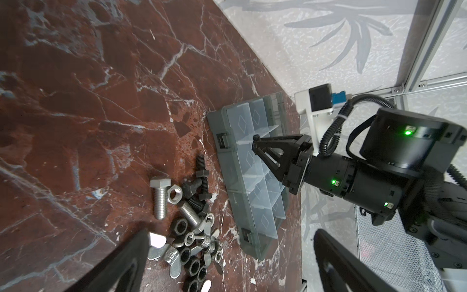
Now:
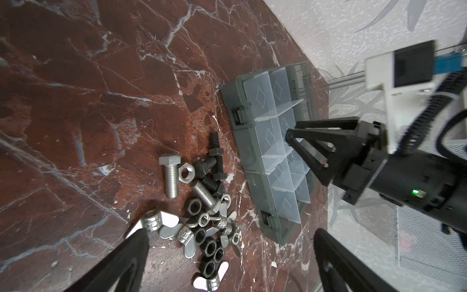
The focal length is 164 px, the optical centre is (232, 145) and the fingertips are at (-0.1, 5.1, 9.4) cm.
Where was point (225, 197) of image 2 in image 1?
[209, 216]
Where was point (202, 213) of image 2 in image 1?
[188, 233]
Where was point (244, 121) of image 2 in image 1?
[228, 146]
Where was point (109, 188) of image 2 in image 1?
[100, 211]
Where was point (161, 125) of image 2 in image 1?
[153, 150]
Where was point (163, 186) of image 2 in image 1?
[152, 207]
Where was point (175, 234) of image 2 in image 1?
[161, 255]
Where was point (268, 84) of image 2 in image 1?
[248, 112]
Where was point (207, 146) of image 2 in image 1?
[193, 167]
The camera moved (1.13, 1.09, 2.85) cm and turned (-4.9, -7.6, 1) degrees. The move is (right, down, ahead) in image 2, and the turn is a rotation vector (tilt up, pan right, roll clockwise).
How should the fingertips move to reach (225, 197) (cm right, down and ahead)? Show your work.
Same point in image 1: (209, 216)
Lens distortion: small
Corrected for the turn = (209, 216) rotated by (4.9, 7.6, -1) degrees = (232, 200)
Parallax in x = 232 - 225 = 7 px, too small to triangulate
Estimated depth: about 26.8 cm
Right of the camera: about -1.2 cm
Down from the camera: about 8.0 cm
From the fingertips = (right, down, depth) - fingertips = (-1.2, 8.0, 26.8) - (-0.1, 5.1, 9.4) = (-1.1, 2.9, 17.4) cm
Is that point where the fingertips would close? no
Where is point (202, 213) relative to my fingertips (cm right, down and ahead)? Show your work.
Same point in image 1: (188, 233)
Lens distortion: small
Corrected for the turn = (188, 233) rotated by (4.9, 7.6, -1) degrees = (213, 214)
Parallax in x = 213 - 202 = 11 px
Pixels from centre = 213 - 232 = -19 px
Depth = (focal length * move right - pixels from centre * move ahead) / parallax = (164 * 1.13 - (-19) * 2.85) / 11 = (185.32 - (-54.15)) / 11 = 239.47 / 11 = 21.8 cm
Right of the camera: about -3.9 cm
Down from the camera: about 8.5 cm
From the fingertips = (right, down, depth) - fingertips = (-3.9, 8.5, 21.8) - (-0.1, 5.1, 9.4) = (-3.8, 3.4, 12.4) cm
Is that point where the fingertips would close? no
